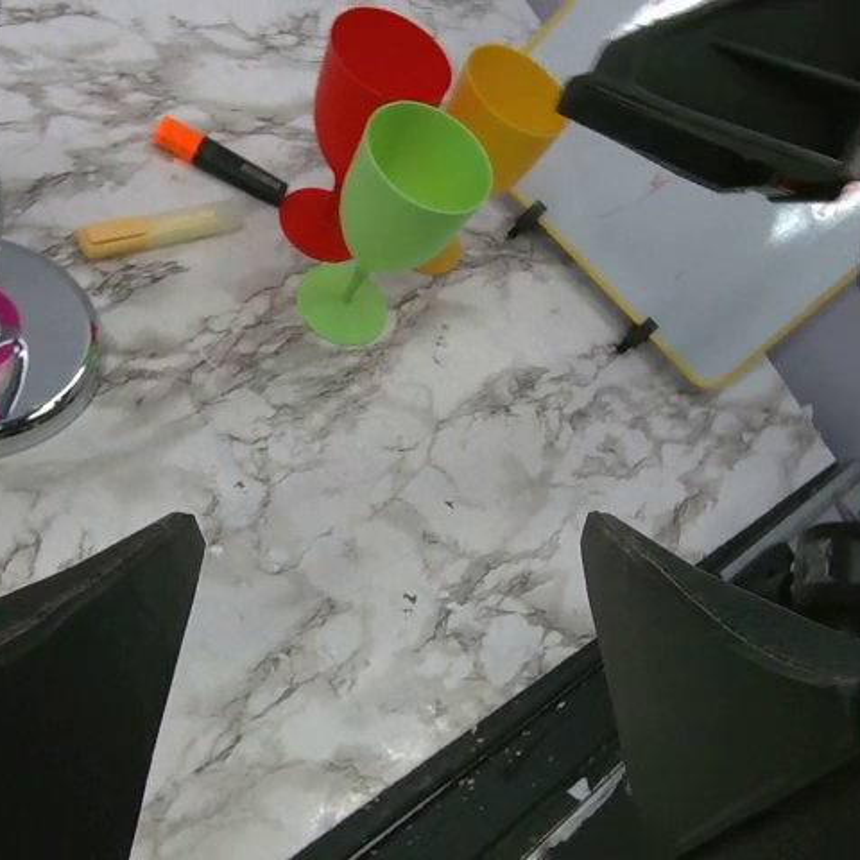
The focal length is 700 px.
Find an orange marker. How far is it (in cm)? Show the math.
Location: (219, 162)
Edge pixels: (157, 129), (285, 193)
Size in the image = √((285 − 157)² + (193 − 129)²) = 143 px
Real size ≈ 10.6 cm
Distance = focal length × real size / size in the image = 700 × 10.6 / 143 = 51.9 cm
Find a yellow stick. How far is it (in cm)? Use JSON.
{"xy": [158, 228], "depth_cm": 49.8}
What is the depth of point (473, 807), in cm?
44.2
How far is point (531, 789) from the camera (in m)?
0.462
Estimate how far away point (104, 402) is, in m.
0.447
